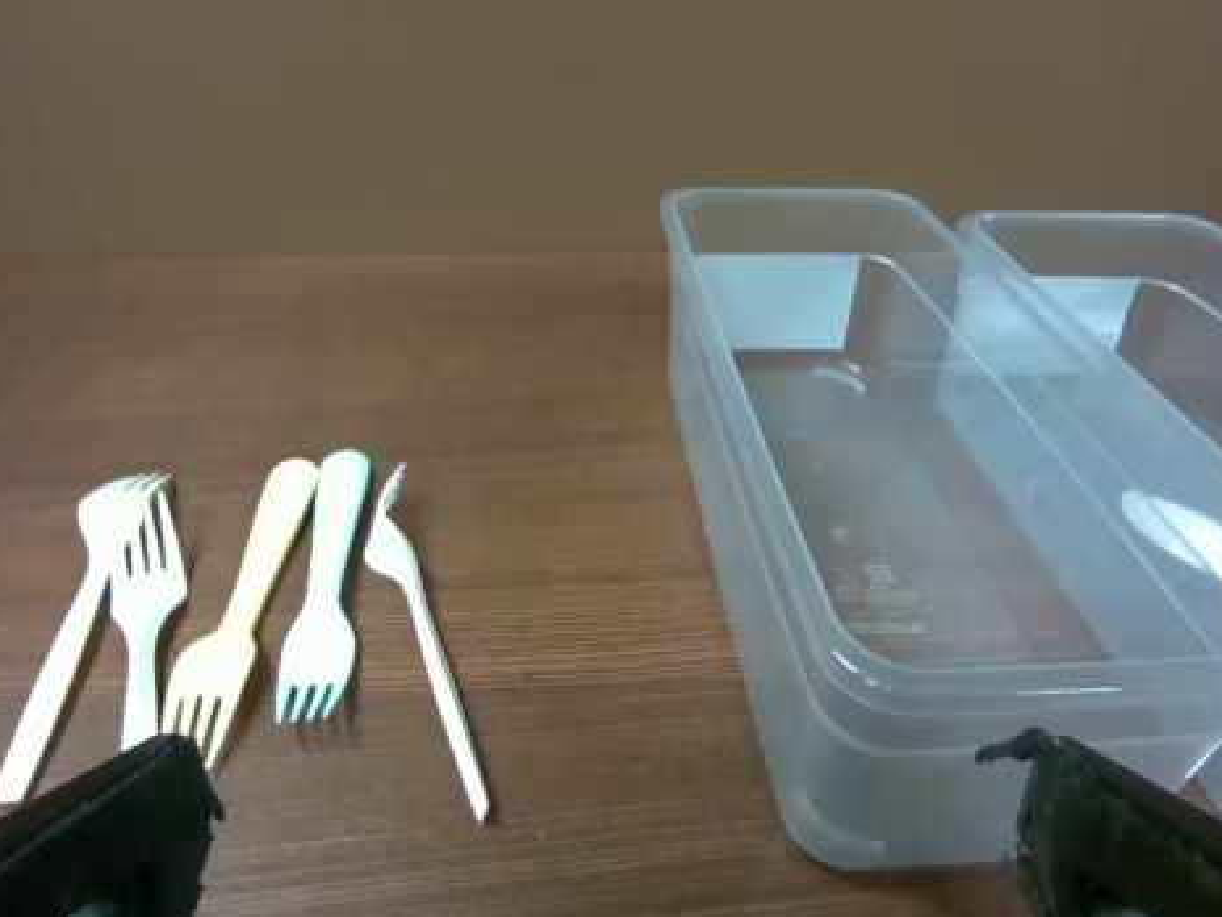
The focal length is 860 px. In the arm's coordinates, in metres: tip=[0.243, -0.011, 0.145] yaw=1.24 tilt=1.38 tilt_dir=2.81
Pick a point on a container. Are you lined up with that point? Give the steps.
Container: pixel (928, 476)
Where the gripper would land, going straight down: below the image
Error right in the image: about 0.152 m
Error up in the image: about 0.270 m
Image right, in the arm's axes = (cos(yaw), sin(yaw)) = (cos(1.24), sin(1.24)) = (0.325, 0.946)
Image up, in the arm's axes = (-sin(yaw), cos(yaw)) = (-0.946, 0.325)
Move = error right * image right + error up * image up = 0.152 * (0.325, 0.946) + 0.270 * (-0.946, 0.325) = (-0.206, 0.232) m
New position = tip + move = (0.243, -0.011) + (-0.206, 0.232) = (0.037, 0.221) m
Length of the move = sqrt((-0.206)^2 + 0.232^2) = 0.310 m
Lined up (within 0.02 m)? 0.310 >= 0.02, so no
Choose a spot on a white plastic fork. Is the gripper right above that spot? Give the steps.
White plastic fork: pixel (392, 560)
Where the gripper would land, going straight down: below the image
Error right in the image: about -0.086 m
Error up in the image: about 0.196 m
Image right, in the arm's axes = (cos(yaw), sin(yaw)) = (cos(1.24), sin(1.24)) = (0.325, 0.946)
Image up, in the arm's axes = (-sin(yaw), cos(yaw)) = (-0.946, 0.325)
Move = error right * image right + error up * image up = -0.086 * (0.325, 0.946) + 0.196 * (-0.946, 0.325) = (-0.213, -0.018) m
New position = tip + move = (0.243, -0.011) + (-0.213, -0.018) = (0.030, -0.029) m
Length of the move = sqrt((-0.213)^2 + (-0.018)^2) = 0.214 m
Lined up (within 0.02 m)? 0.214 >= 0.02, so no
